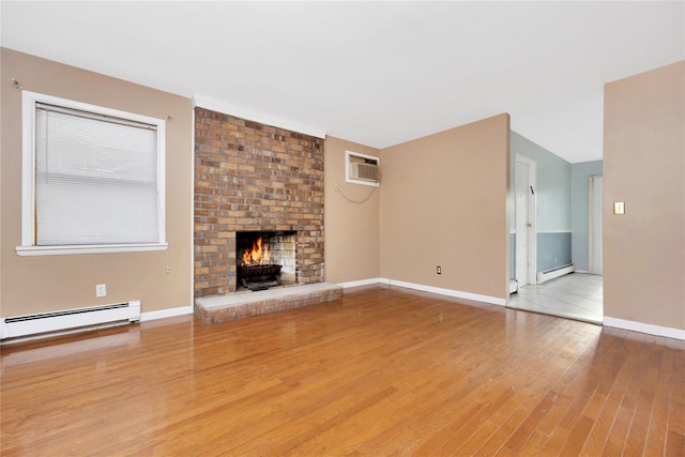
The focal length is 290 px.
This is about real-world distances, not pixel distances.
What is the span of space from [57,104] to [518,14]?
4.02m

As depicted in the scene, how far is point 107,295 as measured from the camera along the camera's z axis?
2.94 metres

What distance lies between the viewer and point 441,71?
2838 millimetres

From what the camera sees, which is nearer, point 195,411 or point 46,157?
point 195,411

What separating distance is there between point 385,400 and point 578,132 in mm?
5196

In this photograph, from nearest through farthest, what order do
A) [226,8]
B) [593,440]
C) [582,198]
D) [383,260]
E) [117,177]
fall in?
1. [593,440]
2. [226,8]
3. [117,177]
4. [383,260]
5. [582,198]

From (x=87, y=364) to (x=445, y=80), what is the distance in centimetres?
403

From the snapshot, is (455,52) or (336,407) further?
(455,52)

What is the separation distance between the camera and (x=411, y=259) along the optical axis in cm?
497

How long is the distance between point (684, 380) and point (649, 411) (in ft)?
2.18

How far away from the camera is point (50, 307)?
2.69m

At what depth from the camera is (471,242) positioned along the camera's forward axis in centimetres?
417

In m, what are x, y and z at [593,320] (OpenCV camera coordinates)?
(2.70, 0.99, 3.11)

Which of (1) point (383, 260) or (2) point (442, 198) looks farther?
(1) point (383, 260)

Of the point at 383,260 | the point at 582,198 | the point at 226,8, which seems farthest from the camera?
the point at 582,198

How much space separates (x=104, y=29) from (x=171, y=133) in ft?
3.75

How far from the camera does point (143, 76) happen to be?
2973 millimetres

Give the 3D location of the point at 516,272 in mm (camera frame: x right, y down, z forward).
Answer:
(2849, 719, 4734)

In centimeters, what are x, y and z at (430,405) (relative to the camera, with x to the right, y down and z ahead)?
(51, 102, 167)

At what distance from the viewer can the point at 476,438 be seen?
4.60ft

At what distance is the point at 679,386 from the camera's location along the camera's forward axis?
1860 millimetres

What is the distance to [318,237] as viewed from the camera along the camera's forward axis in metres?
4.63

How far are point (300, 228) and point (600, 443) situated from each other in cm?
371
